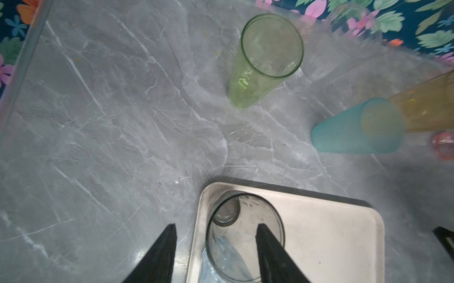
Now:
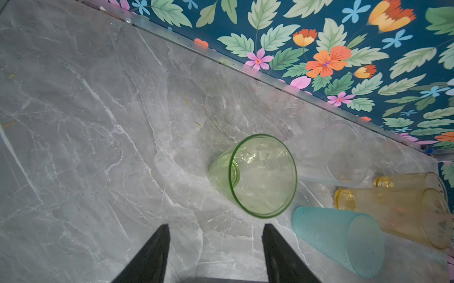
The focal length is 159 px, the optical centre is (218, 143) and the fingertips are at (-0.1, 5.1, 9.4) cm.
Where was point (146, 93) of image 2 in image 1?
[170, 30]
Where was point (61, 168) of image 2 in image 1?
[114, 89]
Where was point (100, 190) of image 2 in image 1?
[143, 106]
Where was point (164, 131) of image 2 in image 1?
[188, 59]
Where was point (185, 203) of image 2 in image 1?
[210, 118]
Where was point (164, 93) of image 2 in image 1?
[185, 28]
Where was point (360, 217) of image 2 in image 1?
[373, 101]
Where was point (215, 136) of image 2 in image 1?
[232, 63]
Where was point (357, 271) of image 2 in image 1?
[375, 148]
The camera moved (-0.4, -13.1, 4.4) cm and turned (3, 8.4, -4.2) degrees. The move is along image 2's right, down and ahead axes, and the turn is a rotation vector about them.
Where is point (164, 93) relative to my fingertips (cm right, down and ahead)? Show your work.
In image 1: (185, 28)
Lens distortion: small, but non-square pixels can throw off triangulation
Depth ≈ 29.6 cm
Right of the camera ≈ -10.0 cm
Down from the camera ≈ -8.7 cm
From the fingertips = (right, down, depth) - fingertips = (-10.0, -8.7, 29.6) - (-0.1, 5.1, 9.4) = (-9.9, -13.8, 20.2) cm
Between the fingers? no
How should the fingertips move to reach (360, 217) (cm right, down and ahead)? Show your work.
In image 1: (373, 101)
Lens distortion: small, but non-square pixels can throw off triangulation
Depth ≈ 23.2 cm
Right of the camera ≈ 20.9 cm
Down from the camera ≈ 10.2 cm
From the fingertips = (right, down, depth) - fingertips = (20.9, 10.2, 23.2) - (-0.1, 5.1, 9.4) = (21.0, 5.1, 13.8) cm
Between the fingers? no
